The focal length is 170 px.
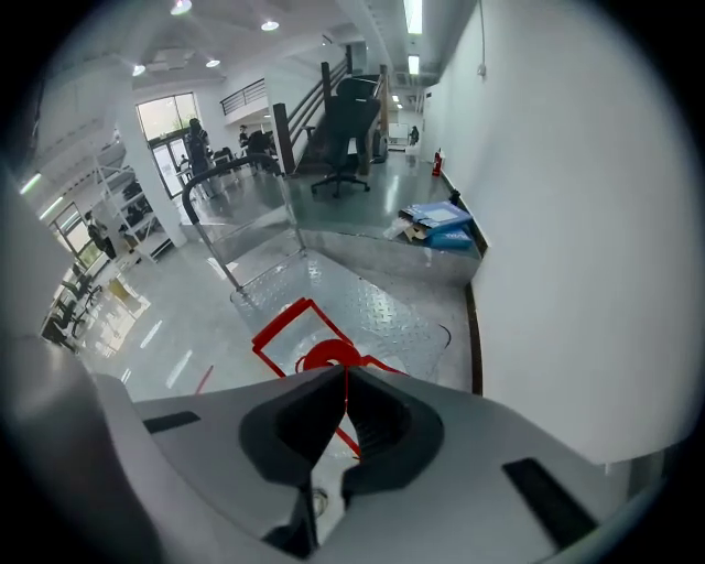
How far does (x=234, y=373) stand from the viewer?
753 mm

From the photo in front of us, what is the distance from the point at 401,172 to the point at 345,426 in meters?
3.200

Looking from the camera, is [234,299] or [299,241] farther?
[299,241]

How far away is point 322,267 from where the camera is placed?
102.2 cm

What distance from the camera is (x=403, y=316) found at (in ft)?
2.496

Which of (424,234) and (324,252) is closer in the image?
(424,234)

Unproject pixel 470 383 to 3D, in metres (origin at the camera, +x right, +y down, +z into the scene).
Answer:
(0.627, 0.515, 0.682)

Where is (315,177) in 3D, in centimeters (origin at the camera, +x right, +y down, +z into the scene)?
(-53.4, -165.5, 230.0)

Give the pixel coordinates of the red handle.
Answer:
(282, 320)

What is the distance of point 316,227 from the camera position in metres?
1.175

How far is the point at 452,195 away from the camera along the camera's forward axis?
1.291 metres

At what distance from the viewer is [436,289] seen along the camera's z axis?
3.649ft

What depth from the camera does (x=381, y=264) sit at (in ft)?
3.866

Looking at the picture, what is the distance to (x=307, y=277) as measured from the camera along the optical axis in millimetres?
969

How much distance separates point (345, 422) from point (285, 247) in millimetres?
1287

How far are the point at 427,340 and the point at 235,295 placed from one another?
1.063 meters

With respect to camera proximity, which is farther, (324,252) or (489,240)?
(324,252)

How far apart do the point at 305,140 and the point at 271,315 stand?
10.896 ft
